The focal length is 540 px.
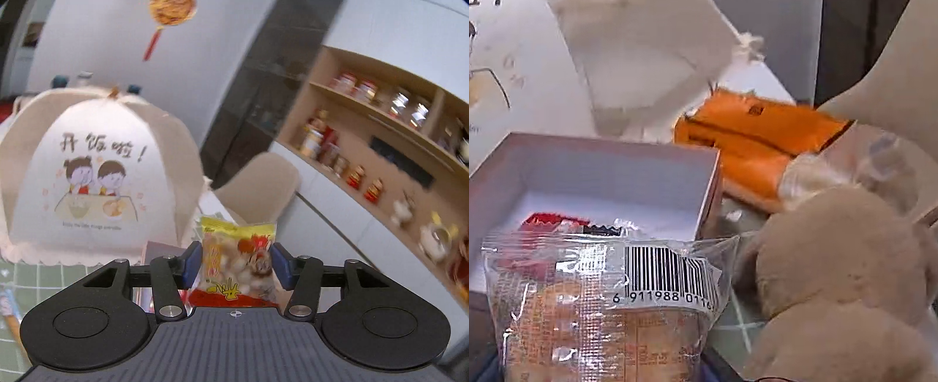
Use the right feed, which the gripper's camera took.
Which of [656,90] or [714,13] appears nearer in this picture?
[656,90]

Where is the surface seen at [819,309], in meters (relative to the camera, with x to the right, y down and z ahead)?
(0.063, 0.062, 0.285)

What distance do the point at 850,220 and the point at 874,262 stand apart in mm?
33

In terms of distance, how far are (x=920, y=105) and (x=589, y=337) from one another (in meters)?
1.24

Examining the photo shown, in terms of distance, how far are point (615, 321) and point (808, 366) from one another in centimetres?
14.7

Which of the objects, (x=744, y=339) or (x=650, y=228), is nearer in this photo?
(x=744, y=339)

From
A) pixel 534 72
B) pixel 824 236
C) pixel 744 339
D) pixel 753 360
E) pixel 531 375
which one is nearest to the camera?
pixel 531 375

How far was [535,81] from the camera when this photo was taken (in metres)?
0.52

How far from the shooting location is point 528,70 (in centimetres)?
51.6

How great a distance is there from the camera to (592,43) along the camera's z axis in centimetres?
55.5

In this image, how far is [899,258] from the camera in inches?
12.49

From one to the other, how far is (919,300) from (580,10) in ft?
1.46

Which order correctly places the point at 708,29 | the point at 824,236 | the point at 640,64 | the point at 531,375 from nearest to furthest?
the point at 531,375
the point at 824,236
the point at 640,64
the point at 708,29

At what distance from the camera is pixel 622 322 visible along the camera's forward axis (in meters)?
0.11

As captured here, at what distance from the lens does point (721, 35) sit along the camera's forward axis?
77.8cm

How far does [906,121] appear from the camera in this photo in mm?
1242

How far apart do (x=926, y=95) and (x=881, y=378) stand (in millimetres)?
1113

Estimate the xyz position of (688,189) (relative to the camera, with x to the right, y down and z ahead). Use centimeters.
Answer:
(-1.3, -0.1, 46.7)

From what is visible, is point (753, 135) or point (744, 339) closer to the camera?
point (744, 339)

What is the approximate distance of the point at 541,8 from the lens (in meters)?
0.52

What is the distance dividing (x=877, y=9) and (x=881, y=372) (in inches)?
67.29

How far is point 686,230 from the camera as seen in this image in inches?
18.36

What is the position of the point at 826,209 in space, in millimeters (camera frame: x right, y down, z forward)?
(79, 11, 342)
